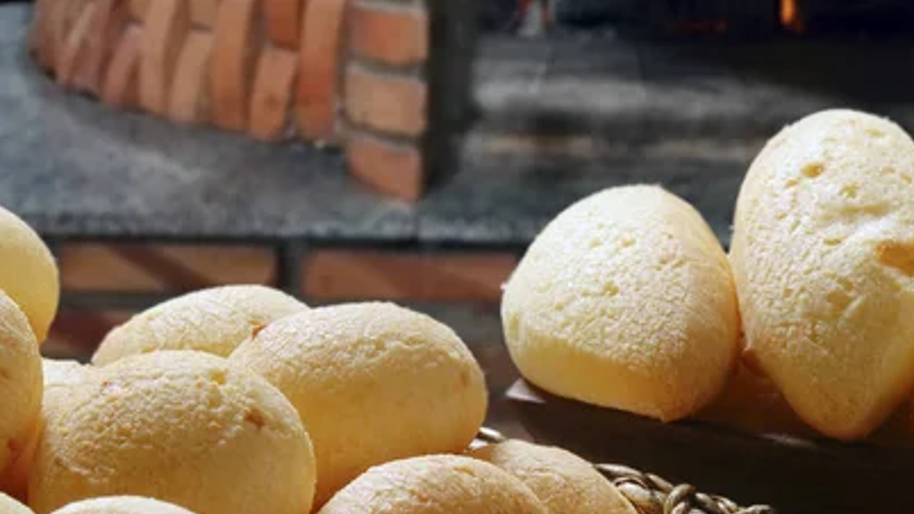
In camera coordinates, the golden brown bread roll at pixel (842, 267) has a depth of 63.3 cm.
